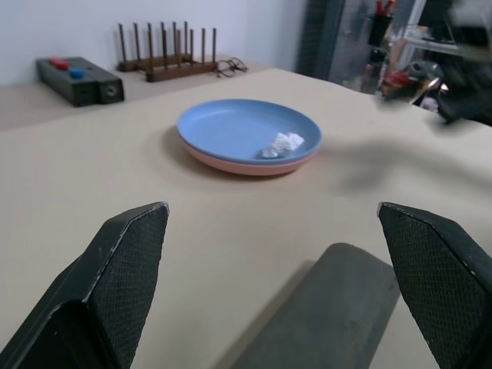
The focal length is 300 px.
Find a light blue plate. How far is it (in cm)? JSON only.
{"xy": [231, 130], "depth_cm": 44.2}
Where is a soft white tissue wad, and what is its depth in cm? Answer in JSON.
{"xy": [286, 142], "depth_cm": 39.9}
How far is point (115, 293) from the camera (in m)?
0.066
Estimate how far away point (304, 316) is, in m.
0.179
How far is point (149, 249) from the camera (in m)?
0.085
